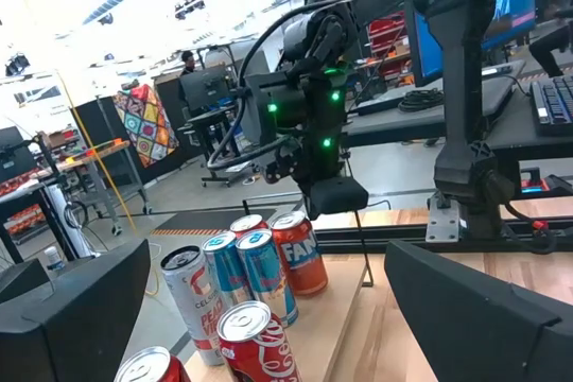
Query: With a depth crop keeping only points closer than some threshold, which of the blue-and-silver can seen at (x=257, y=249) or the red cola can seen at (x=254, y=343) could be kept while the other is removed?
Result: The red cola can
Query: First claim: the blue-and-silver can seen at (x=257, y=249) is not nearer the camera than the red cola can seen at (x=254, y=343). Second claim: the red cola can seen at (x=254, y=343) is not nearer the camera than the blue-and-silver can seen at (x=257, y=249). Which is accurate, the second claim or the first claim?
Result: The first claim
Query: If the robot must leave behind whichever item appears nearer the bottom of the photo, which of the red cola can seen at (x=254, y=343) or the orange can seen at (x=294, y=238) does it take?
Result: The orange can
Query: Would a line sliding down from the top of the photo reach the orange can seen at (x=294, y=238) before the red cola can seen at (x=254, y=343)?
Result: Yes
